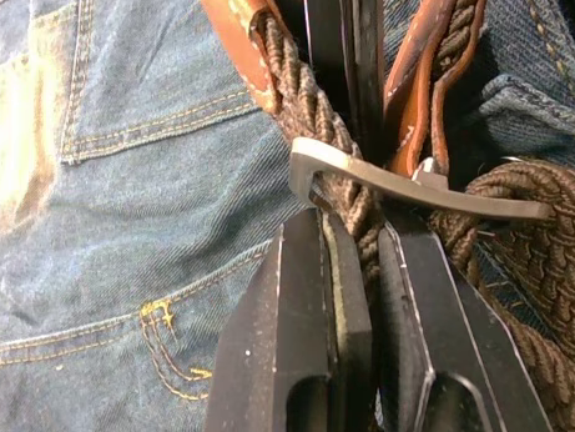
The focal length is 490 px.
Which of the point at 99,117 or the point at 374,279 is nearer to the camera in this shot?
the point at 374,279

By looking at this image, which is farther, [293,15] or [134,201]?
[134,201]

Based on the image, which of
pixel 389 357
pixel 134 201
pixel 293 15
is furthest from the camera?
pixel 134 201

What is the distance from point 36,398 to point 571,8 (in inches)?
9.98

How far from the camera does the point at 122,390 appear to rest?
7.93 inches

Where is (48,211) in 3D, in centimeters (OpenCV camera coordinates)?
(-12.4, -0.3, 26.1)

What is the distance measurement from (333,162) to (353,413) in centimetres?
3.7

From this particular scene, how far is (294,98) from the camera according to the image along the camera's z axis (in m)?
0.08

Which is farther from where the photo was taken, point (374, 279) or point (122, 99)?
point (122, 99)

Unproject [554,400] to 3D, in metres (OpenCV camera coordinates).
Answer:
(0.043, 0.030, 0.076)

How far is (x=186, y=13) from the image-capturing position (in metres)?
0.22

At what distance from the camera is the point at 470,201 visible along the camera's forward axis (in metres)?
0.08

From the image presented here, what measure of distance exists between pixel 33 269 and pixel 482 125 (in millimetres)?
237

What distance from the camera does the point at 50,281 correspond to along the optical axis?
245 millimetres

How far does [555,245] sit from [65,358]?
211 mm

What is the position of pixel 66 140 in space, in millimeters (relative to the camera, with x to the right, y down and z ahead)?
(-115, -40, 260)

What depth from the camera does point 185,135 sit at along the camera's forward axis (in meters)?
0.20

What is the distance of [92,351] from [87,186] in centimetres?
7.7

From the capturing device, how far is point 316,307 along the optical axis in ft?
0.21

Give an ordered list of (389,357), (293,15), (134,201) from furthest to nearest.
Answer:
1. (134,201)
2. (293,15)
3. (389,357)

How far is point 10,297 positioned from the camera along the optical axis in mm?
263

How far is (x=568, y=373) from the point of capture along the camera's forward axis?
77 mm

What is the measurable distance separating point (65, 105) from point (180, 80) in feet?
0.30
